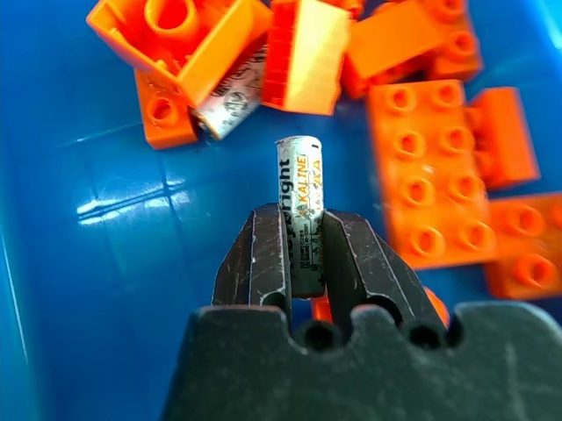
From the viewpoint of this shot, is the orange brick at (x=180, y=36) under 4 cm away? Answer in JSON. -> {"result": false}
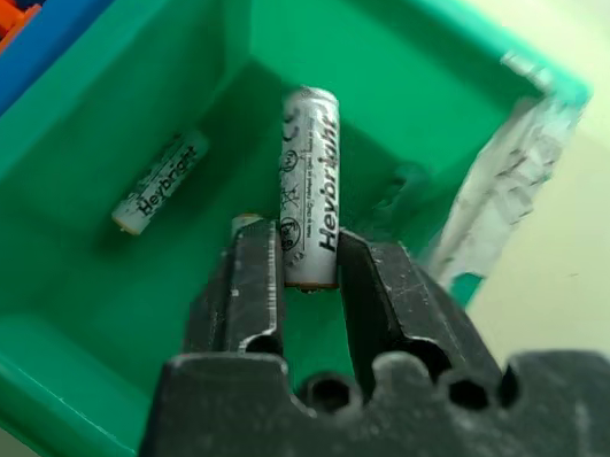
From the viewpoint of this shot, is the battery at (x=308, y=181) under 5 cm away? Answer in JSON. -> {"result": false}
